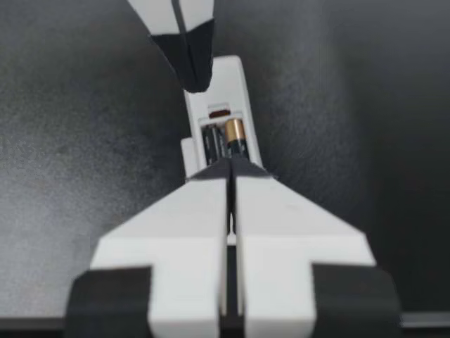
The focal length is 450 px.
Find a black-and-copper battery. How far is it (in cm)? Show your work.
Position in the image: (235, 133)
Edges: (226, 140), (245, 137)
Size in pixels = sqrt((245 - 226)**2 + (140 - 137)**2) = 19 px
True size ~ 1.4 cm
Distance = focal length * true size / size in pixels = 450 * 1.4 / 19 = 33.2 cm
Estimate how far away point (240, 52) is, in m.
0.366
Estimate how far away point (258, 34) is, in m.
0.370
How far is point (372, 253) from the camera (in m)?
0.307
